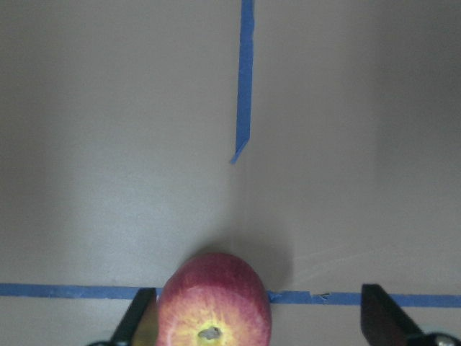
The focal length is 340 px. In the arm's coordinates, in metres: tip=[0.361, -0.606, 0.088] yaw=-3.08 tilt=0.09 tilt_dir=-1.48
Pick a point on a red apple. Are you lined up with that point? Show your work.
Red apple: at (215, 303)
Spot straight below the gripper: (249, 248)
Gap right in the picture ~ -0.022 m
Gap up in the picture ~ -0.019 m
Picture right, in the arm's axes = (cos(yaw), sin(yaw)) = (cos(-3.08), sin(-3.08)) = (-0.998, -0.062)
Picture up, in the arm's axes = (-sin(yaw), cos(yaw)) = (0.062, -0.998)
Move = gap right * picture right + gap up * picture up = -0.022 * (-0.998, -0.062) + (-0.019) * (0.062, -0.998) = (0.021, 0.020) m
Target = tip + move = (0.361, -0.606) + (0.021, 0.020) = (0.382, -0.586) m
Length of the move = sqrt(0.021**2 + 0.020**2) = 0.029 m
Lined up (within 0.02 m)? 0.029 >= 0.02, so no
